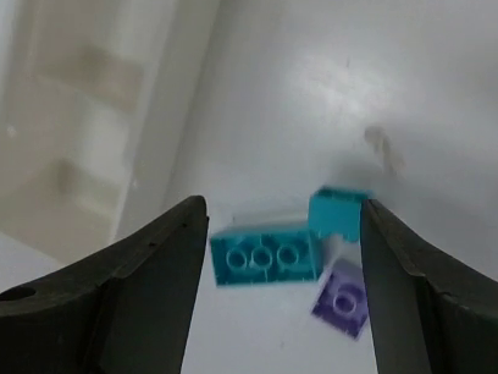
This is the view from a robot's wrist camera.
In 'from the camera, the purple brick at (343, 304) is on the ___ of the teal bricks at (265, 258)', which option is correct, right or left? right
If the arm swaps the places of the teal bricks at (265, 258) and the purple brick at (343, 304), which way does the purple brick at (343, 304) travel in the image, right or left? left
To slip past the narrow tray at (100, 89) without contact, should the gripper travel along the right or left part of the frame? right
